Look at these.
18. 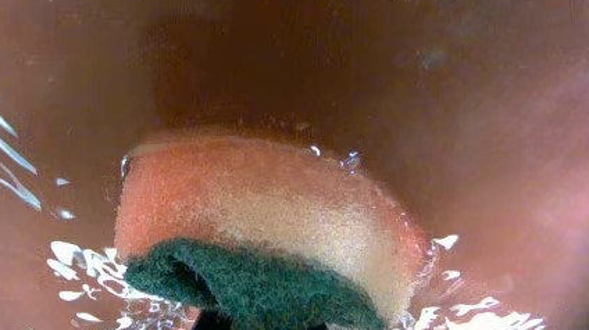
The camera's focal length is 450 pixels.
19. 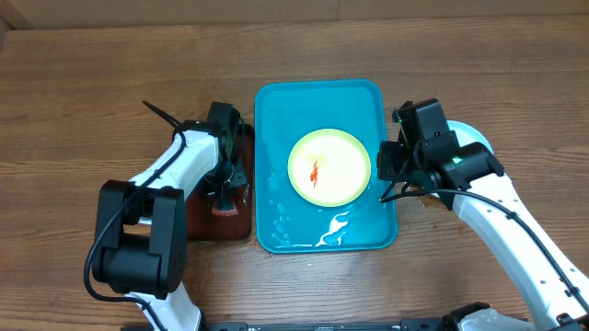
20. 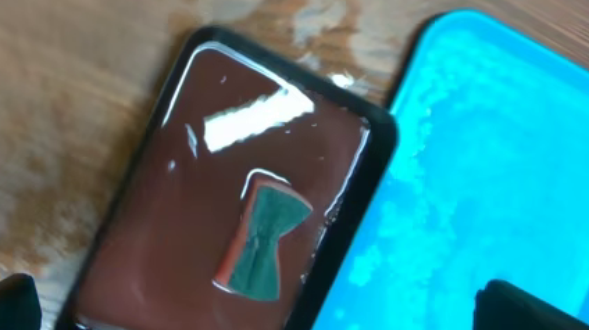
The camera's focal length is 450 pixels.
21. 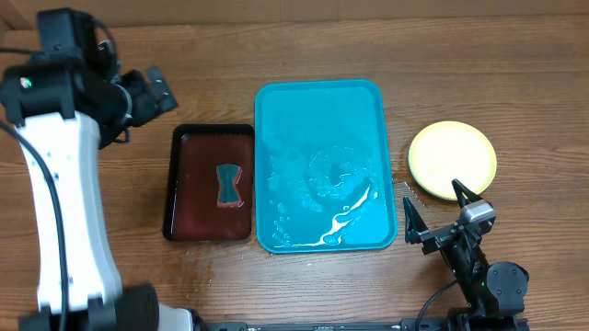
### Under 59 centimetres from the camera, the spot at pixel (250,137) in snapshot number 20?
Yes

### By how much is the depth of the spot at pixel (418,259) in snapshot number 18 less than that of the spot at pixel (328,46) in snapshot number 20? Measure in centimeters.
30.4 centimetres

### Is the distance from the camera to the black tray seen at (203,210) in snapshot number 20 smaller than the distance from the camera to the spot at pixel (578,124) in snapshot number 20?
Yes

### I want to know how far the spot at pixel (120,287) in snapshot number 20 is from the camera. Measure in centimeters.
35.7 centimetres

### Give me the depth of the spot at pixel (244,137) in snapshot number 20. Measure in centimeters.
37.1 centimetres

